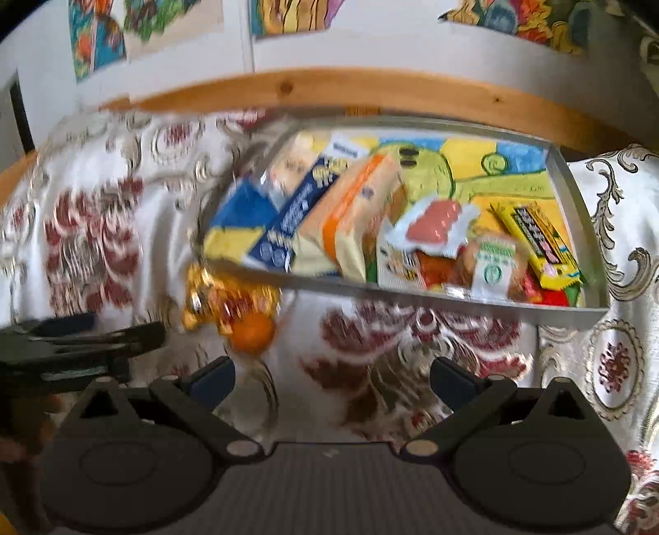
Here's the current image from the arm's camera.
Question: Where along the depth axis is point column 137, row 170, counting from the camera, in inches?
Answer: 11.5

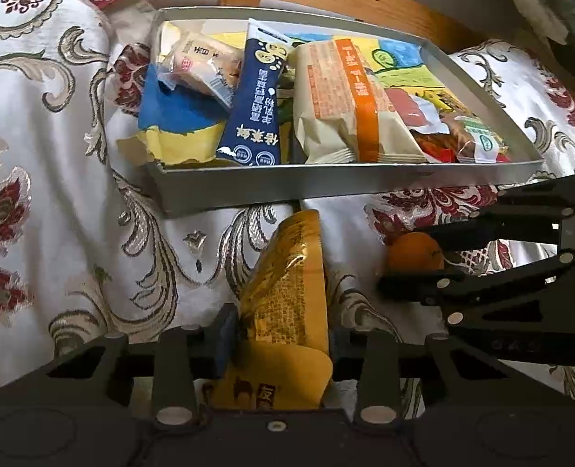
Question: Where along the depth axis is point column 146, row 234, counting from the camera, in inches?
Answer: 7.4

